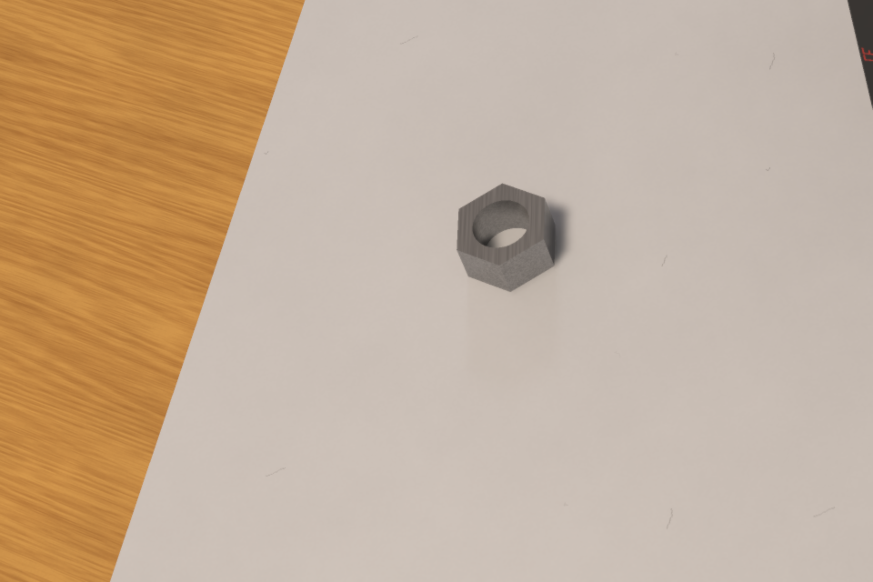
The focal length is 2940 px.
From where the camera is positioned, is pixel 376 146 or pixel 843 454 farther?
pixel 376 146

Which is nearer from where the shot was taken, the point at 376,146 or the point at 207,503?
the point at 207,503

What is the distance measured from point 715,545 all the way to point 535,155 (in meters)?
0.112

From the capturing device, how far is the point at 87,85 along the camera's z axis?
1.093 m

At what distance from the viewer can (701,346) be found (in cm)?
61.4

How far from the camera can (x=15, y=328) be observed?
1.033 meters

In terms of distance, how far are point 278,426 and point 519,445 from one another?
0.055m

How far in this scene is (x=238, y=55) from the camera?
3.549ft

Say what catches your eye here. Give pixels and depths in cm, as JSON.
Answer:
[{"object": "nut", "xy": [499, 218], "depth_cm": 64.2}]

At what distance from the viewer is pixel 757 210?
0.631 meters

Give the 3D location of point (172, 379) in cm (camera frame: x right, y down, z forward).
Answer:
(-9.0, 3.0, 100.2)

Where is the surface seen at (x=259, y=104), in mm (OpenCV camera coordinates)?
(-64, -68, 1065)

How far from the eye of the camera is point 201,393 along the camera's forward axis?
2.105ft

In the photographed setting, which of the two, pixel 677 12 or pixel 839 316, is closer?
pixel 839 316

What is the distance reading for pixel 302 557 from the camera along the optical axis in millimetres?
609

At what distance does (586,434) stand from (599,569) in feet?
0.108

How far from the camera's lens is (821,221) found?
0.624m

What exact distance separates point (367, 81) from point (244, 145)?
0.377 metres
